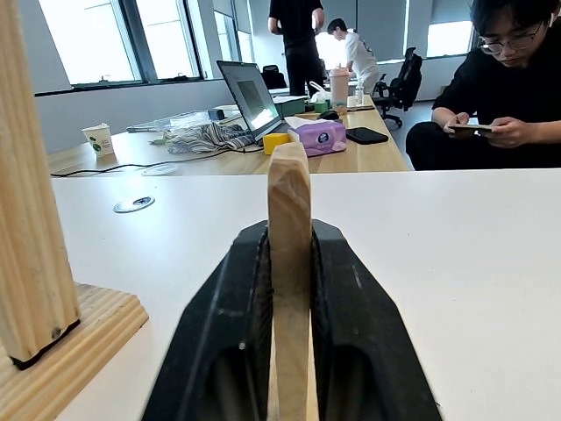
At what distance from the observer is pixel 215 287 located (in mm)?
64

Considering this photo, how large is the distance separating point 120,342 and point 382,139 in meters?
0.67

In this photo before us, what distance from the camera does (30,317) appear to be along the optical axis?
0.463 feet

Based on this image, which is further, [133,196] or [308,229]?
[133,196]

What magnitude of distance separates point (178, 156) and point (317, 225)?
0.66m

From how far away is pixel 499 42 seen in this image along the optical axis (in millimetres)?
746

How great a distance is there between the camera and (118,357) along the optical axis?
0.16 meters

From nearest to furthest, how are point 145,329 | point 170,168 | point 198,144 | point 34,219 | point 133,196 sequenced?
point 34,219
point 145,329
point 133,196
point 170,168
point 198,144

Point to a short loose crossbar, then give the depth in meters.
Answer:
[291, 201], 0.075 meters

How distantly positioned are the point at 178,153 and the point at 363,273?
2.343ft

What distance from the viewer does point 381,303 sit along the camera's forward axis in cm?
6.0

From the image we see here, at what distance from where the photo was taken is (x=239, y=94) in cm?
80.1

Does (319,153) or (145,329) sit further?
(319,153)

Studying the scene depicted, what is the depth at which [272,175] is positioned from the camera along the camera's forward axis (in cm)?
7.5

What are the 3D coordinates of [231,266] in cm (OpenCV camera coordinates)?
(-1.5, 1.3, 6.9)

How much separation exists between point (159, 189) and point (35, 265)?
0.969 feet

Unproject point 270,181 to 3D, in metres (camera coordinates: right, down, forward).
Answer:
(-0.005, -0.010, 0.075)

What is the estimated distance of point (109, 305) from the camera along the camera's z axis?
0.18 metres
